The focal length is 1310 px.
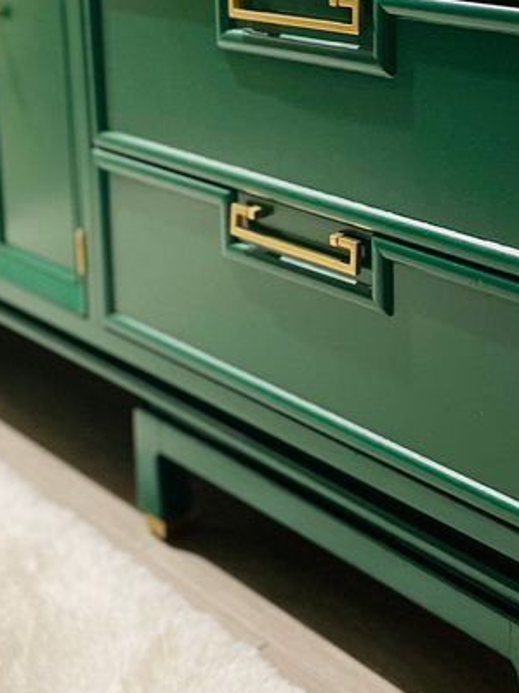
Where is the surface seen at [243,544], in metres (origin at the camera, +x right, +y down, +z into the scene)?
(-0.02, 0.21, 1.46)

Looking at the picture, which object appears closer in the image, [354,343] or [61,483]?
[354,343]

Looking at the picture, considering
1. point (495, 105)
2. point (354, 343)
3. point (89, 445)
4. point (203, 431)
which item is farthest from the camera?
point (89, 445)

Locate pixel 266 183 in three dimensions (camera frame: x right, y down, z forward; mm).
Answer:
(6, -150, 1196)

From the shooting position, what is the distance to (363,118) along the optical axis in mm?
1079

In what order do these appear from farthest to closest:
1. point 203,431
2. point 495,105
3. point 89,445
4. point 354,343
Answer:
point 89,445 > point 203,431 > point 354,343 > point 495,105

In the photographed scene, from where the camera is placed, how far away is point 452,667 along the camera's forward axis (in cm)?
126

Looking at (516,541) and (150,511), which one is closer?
(516,541)

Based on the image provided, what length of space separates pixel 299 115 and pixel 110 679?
53 centimetres

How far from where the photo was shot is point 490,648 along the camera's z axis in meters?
1.25

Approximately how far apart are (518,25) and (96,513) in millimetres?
833

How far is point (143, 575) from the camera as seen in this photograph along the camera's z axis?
138 centimetres

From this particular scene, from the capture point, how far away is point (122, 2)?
131 cm

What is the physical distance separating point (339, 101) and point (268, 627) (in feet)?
1.73

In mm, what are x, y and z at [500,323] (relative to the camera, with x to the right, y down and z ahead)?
(189, -18, 1027)

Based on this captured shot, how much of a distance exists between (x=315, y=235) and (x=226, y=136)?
0.46 feet

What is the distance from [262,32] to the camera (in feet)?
3.77

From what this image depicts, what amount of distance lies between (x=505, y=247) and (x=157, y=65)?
465 millimetres

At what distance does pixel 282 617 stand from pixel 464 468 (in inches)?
12.5

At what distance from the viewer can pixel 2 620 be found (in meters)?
1.33

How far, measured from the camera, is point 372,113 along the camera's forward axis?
1069 millimetres

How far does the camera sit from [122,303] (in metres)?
1.46
